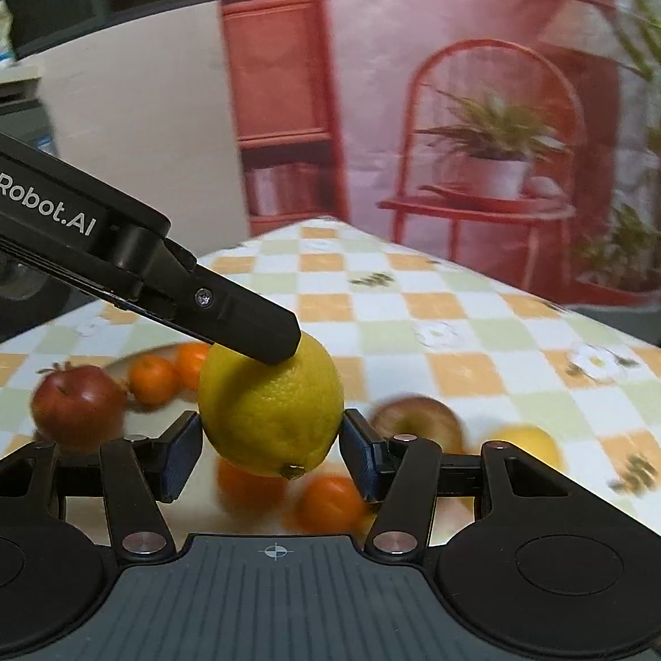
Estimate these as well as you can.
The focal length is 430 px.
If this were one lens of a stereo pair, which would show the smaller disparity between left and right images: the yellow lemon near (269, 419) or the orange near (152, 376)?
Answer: the orange
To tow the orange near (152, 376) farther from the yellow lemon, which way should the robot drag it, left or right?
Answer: left
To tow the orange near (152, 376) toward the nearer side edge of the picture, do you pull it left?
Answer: yes
